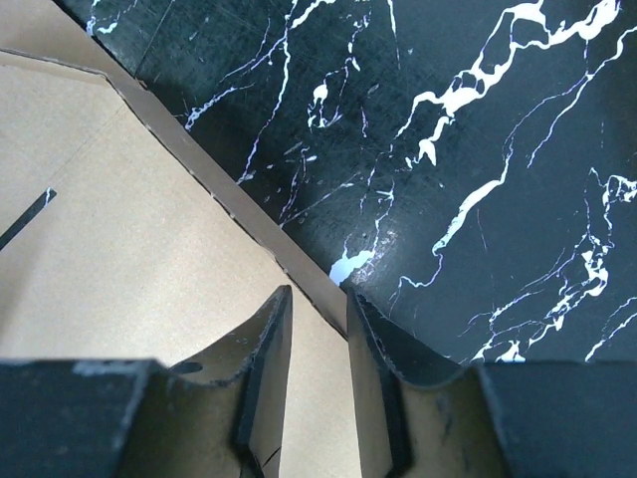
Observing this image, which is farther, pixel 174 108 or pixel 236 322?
pixel 236 322

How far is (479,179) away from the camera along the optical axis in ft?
0.63

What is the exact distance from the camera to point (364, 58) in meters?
0.17

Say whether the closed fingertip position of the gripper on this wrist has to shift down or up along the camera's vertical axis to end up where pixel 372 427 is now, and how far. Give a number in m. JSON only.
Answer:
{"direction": "down", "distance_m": 0.021}

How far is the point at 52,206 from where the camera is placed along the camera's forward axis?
0.552 feet

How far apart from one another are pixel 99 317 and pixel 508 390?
0.20 m

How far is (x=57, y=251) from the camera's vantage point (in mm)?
176

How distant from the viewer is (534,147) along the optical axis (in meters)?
0.19

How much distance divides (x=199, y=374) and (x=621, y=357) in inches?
11.05

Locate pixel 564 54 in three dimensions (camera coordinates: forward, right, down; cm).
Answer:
(17.8, 11.2, -8.7)

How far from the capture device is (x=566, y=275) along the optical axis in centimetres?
21.9

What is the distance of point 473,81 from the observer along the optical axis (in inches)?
6.95

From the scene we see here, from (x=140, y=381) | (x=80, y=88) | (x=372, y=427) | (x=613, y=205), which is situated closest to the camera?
(x=140, y=381)

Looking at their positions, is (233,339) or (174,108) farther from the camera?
(174,108)

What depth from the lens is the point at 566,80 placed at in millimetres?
182

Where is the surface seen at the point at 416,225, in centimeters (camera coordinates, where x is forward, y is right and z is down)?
(19.7, 4.7, -0.9)

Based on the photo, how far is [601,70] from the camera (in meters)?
0.18

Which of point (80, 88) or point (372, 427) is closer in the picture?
point (372, 427)

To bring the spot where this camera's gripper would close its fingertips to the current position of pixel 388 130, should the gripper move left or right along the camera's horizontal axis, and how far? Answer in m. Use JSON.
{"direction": "right", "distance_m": 0.032}

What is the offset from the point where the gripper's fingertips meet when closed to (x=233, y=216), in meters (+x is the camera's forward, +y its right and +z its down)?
(0.030, -0.039, -0.032)

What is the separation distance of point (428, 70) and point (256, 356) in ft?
0.49

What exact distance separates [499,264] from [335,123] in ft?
0.38

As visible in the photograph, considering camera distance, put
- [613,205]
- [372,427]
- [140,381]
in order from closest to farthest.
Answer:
1. [140,381]
2. [372,427]
3. [613,205]

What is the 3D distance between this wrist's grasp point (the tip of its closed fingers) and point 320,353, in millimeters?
77

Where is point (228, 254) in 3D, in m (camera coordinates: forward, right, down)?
(0.188, -0.045, 0.005)

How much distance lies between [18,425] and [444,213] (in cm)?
18.9
